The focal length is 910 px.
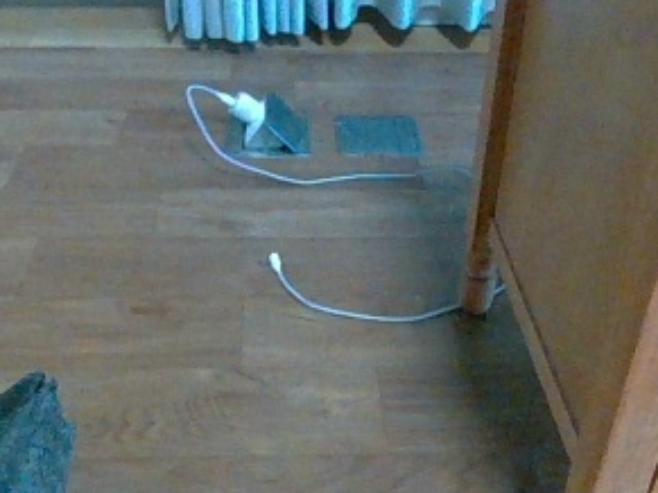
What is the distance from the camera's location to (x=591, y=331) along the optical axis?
1.941 ft

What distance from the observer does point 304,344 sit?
0.93 m

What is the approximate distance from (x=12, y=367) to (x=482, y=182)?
49.7cm

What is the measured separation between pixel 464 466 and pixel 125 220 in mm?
531

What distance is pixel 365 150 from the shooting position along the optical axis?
1.28 meters

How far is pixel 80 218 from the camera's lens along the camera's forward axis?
1109 mm

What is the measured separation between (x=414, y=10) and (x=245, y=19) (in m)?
0.31

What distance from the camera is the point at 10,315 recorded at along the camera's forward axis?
96.0 cm

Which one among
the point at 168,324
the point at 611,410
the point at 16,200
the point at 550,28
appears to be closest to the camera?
the point at 611,410

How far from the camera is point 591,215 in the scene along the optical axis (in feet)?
1.90

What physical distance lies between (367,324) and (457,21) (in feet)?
2.78

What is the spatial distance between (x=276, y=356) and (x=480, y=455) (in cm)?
22.9

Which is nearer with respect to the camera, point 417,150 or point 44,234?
point 44,234

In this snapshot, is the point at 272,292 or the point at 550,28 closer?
the point at 550,28

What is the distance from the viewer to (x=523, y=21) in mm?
750

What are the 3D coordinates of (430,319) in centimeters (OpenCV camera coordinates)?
(10.9, 7.9, 97.1)

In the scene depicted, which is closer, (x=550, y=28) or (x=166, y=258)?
(x=550, y=28)

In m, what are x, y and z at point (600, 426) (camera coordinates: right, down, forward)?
(0.168, 0.111, 0.557)

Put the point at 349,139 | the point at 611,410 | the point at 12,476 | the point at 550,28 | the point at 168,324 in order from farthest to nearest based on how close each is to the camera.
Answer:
the point at 349,139
the point at 168,324
the point at 550,28
the point at 611,410
the point at 12,476

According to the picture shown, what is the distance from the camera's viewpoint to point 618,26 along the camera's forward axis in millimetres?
515

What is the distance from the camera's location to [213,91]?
4.543 ft

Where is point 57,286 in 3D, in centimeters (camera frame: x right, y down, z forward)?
(-29.9, 4.3, 100.1)

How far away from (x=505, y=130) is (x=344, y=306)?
0.903 feet
